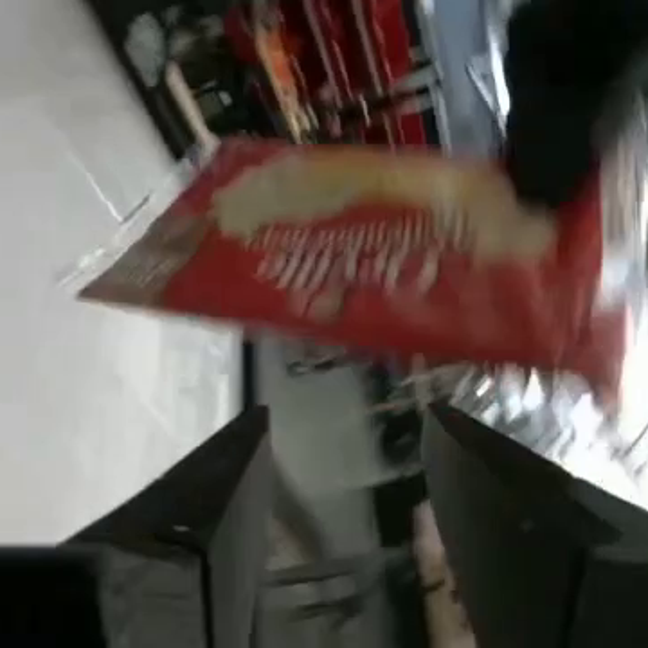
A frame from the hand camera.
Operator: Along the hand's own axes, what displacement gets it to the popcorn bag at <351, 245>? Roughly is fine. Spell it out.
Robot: zero inches to the right, zero inches up and four inches forward
